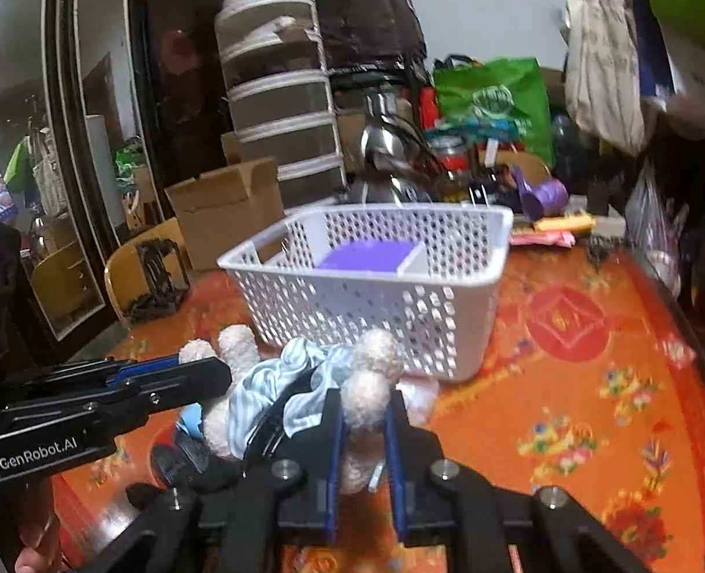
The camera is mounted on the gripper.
Of the surface at (174, 290) and the surface at (226, 148), the camera is closer to the surface at (174, 290).
Of the surface at (544, 159) and the surface at (637, 135), the shallower in depth is the surface at (637, 135).
From the viewpoint, the surface at (281, 316) is farther than the surface at (214, 373) by approximately 22.4 cm.
In this image, the depth of the surface at (290, 130) is roughly 69.0 cm.
